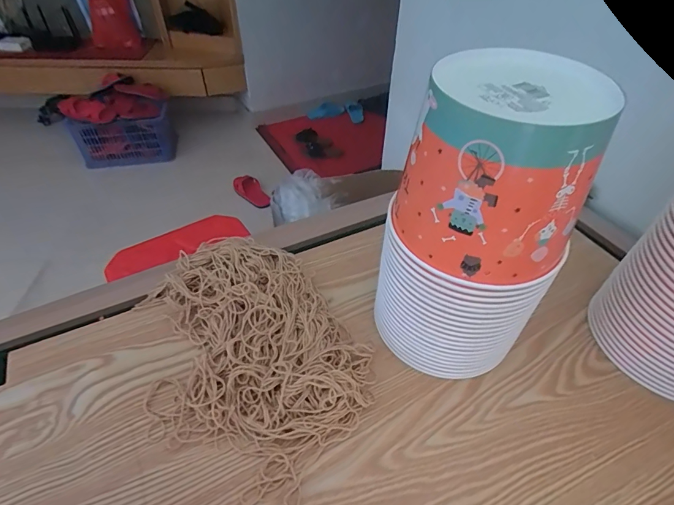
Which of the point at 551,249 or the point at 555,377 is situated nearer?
the point at 551,249

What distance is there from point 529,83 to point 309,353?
1.030 feet

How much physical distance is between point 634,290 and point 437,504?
12.10 inches

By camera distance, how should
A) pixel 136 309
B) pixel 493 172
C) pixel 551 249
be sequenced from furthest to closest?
pixel 136 309
pixel 551 249
pixel 493 172

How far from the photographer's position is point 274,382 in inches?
15.42

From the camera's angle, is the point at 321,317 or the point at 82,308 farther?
the point at 82,308

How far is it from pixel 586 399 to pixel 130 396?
0.477m

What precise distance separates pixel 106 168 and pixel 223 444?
2.248m

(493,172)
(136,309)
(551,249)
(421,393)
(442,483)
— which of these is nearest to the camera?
(493,172)

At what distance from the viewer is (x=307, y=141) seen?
224.0 cm

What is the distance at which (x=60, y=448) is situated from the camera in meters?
0.381

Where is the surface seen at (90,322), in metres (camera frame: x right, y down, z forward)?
(-0.300, 0.085, 0.484)

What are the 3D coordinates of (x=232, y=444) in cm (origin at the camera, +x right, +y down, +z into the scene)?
(-10.0, 18.5, 38.2)

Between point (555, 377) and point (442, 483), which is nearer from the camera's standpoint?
point (442, 483)

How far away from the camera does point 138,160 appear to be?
84.39 inches

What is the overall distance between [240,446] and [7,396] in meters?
0.262

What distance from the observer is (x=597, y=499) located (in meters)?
0.355

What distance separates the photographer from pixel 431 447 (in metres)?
0.385

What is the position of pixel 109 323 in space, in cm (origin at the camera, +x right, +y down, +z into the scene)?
(-27.6, 8.7, 48.2)

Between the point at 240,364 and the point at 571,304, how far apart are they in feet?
1.359

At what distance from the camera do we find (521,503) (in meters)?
0.351

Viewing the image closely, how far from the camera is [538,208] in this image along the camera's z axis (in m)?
0.276

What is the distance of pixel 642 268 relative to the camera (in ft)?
1.392
